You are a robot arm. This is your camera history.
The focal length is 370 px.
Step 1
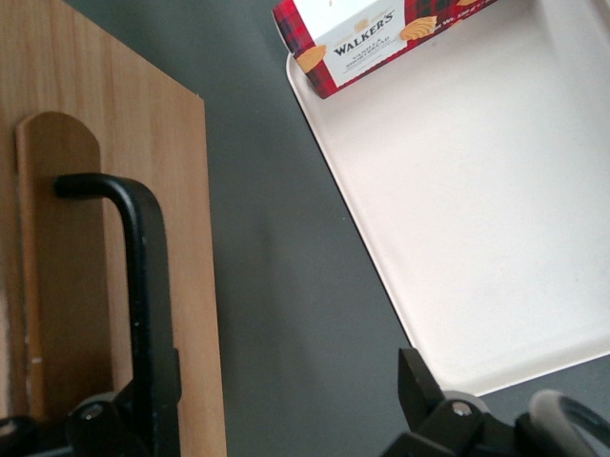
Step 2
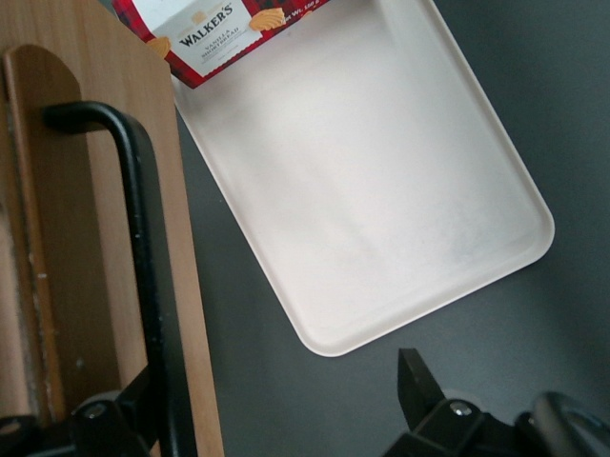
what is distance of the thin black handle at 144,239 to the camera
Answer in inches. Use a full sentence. The camera is separated from the thin black handle at 144,239 by 4.6 inches.
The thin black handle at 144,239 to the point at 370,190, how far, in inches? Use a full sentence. The direct distance between the thin black handle at 144,239 and the point at 370,190 works out to 10.9 inches.
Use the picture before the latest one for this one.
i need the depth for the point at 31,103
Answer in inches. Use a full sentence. The point at 31,103 has a depth from the camera of 5.1 inches.
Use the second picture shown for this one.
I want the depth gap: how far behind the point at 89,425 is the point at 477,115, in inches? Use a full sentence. Along the optical axis, the point at 477,115 is offset behind the point at 89,425 by 10.0 inches.
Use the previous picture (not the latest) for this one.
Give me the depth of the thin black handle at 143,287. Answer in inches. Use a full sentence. Measured from the camera, the thin black handle at 143,287 is 4.3 inches away.
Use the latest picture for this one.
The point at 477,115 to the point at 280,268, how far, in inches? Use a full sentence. Measured point to point, the point at 477,115 and the point at 280,268 are 9.6 inches apart.
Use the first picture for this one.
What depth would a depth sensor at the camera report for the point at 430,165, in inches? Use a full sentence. The z-distance from the camera to the point at 430,165 is 13.6 inches.
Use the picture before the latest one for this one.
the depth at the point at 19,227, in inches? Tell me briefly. The point at 19,227 sits 4.7 inches from the camera.
